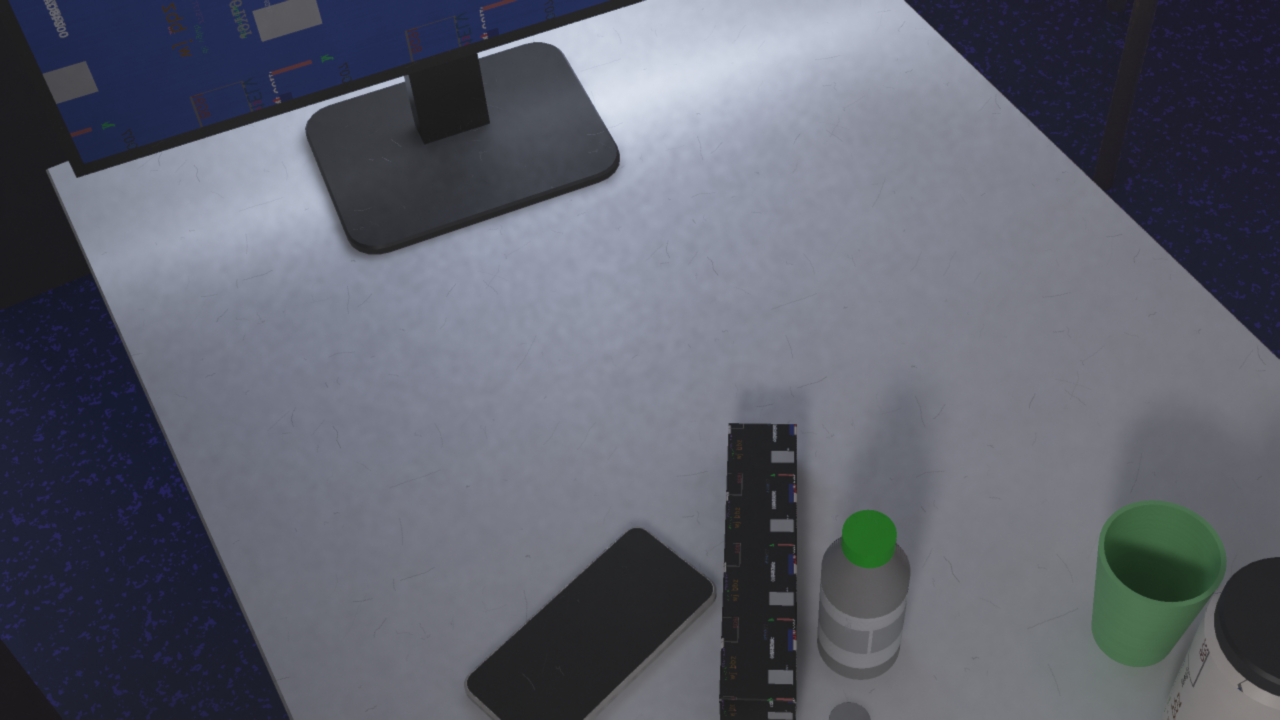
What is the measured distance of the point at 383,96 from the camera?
4.261ft

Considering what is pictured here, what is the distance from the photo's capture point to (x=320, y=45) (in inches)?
44.94

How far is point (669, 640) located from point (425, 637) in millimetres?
153

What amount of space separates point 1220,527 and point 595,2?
0.582 m

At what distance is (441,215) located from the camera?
3.979 feet

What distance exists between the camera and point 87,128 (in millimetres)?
1117

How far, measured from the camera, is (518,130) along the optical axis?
126.5cm

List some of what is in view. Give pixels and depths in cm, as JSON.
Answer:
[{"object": "box", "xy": [760, 575], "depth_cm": 97.0}, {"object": "bottle", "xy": [863, 597], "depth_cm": 89.6}]

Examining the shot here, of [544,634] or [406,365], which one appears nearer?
[544,634]

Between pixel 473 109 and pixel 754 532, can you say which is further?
pixel 473 109

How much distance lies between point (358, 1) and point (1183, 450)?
0.639 metres

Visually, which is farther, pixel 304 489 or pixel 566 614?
pixel 304 489

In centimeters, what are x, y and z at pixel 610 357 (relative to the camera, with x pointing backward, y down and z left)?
(-113.1, -0.2, 2.1)

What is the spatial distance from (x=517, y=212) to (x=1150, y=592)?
0.537 metres

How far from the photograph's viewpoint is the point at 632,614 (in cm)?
99.5

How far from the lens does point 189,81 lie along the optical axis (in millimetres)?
1121

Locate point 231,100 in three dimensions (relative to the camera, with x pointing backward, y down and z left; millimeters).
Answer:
(-1146, -185, 291)

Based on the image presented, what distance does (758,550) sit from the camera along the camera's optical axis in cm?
98.1
